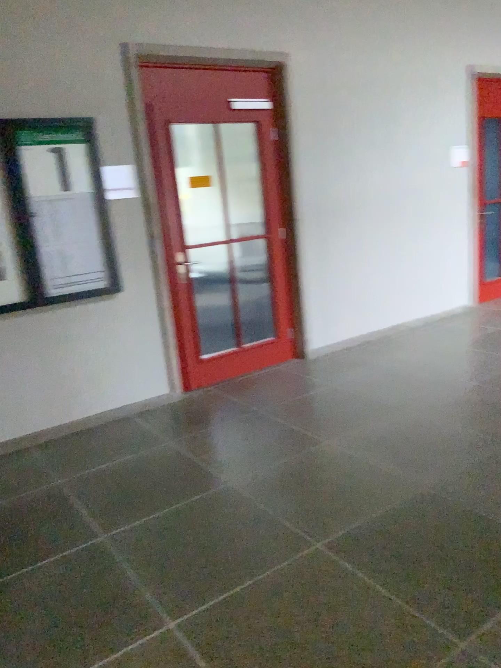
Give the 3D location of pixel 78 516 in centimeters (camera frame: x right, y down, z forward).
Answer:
(-82, 92, 268)

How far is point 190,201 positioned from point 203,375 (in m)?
1.37

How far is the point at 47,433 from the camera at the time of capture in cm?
366

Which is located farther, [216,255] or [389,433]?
[216,255]

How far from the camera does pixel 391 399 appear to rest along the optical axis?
373 centimetres

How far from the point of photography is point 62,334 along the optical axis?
3.68 metres

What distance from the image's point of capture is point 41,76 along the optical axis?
3.39 metres

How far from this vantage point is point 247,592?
2057mm

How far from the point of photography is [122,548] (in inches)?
94.1

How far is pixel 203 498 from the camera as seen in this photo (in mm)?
2730

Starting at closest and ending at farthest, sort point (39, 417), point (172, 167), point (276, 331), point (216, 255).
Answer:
1. point (39, 417)
2. point (172, 167)
3. point (216, 255)
4. point (276, 331)

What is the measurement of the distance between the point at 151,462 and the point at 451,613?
181 centimetres

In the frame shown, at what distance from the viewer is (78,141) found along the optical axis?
3561 mm

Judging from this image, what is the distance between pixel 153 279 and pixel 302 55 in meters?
2.23

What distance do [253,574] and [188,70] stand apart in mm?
3404

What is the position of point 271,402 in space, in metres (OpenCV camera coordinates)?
(0.16, 0.53, 3.92)

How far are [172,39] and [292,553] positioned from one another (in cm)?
340

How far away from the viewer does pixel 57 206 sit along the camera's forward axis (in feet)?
11.6

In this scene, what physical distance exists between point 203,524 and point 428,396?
6.18 feet

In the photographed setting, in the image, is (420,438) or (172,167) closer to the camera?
(420,438)

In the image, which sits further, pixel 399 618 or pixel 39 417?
pixel 39 417

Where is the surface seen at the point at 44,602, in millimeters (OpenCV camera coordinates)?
(-778, 1047, 2107)

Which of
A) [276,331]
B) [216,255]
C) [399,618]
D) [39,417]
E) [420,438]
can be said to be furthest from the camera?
[276,331]
